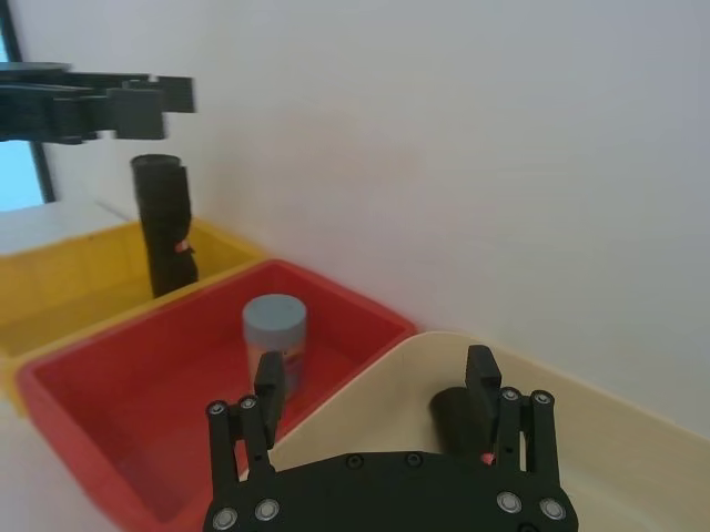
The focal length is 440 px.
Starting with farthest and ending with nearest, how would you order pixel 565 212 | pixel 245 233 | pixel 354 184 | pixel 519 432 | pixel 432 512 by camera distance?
pixel 245 233
pixel 354 184
pixel 565 212
pixel 519 432
pixel 432 512

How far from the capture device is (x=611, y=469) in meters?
0.282

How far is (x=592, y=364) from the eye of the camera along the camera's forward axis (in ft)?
0.924

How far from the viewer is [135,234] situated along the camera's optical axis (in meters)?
0.509

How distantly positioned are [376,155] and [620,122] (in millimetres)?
159

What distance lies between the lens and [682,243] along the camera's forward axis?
0.701 ft

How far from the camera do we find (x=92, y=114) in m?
0.196

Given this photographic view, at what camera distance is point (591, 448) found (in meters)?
0.288

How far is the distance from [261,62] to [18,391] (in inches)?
11.73

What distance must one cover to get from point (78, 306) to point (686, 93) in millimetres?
536

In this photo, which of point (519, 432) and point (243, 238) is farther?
point (243, 238)

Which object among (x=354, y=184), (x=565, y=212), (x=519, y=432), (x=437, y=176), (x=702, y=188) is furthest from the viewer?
(x=354, y=184)

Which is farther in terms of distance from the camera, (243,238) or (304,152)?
(243,238)

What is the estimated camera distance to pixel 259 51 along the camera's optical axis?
355 mm

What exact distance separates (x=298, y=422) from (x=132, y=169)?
0.927 feet

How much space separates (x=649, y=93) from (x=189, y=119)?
1.408ft

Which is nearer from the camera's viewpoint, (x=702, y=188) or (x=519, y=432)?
(x=519, y=432)

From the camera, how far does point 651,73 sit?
0.654 ft

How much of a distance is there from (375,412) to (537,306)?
134 millimetres

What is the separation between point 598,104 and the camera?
8.53 inches

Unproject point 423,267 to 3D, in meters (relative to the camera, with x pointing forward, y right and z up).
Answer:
(0.347, 0.056, -0.001)

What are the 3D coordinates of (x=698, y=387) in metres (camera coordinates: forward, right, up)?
(0.242, 0.194, -0.068)

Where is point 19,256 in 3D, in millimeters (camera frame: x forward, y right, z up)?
(426, -327, 10)
